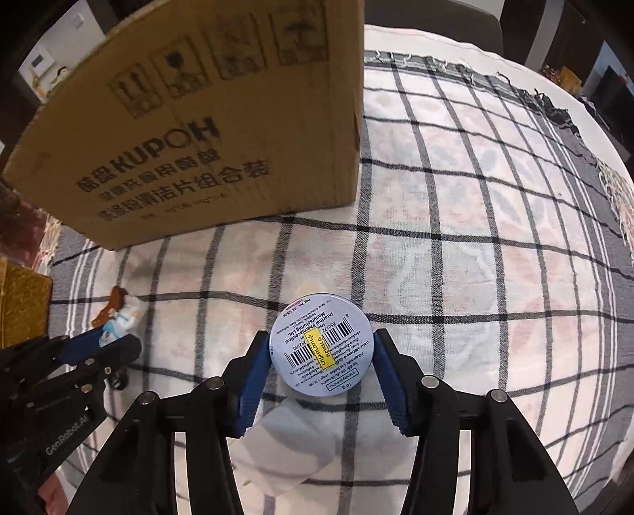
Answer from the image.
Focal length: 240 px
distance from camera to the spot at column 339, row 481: 11.4 cm
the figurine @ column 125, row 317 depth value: 13.0 cm
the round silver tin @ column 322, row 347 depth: 10.5 cm
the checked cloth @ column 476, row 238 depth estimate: 15.2 cm
